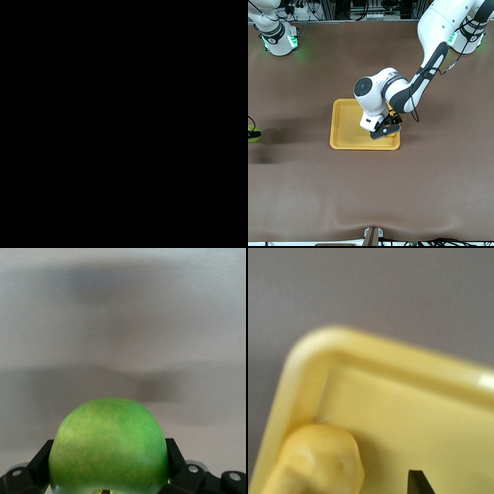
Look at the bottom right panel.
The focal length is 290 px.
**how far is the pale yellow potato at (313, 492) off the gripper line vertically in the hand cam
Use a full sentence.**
Looking through the wrist camera, the vertical separation between the gripper's forward line and the pale yellow potato at (313, 492) is 1.6 centimeters down.

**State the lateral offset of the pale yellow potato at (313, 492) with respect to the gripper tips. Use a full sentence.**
To line the gripper up with the pale yellow potato at (313, 492), it needs to move 0.8 centimeters to the left.

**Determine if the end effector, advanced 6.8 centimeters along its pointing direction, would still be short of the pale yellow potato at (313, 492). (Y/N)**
N

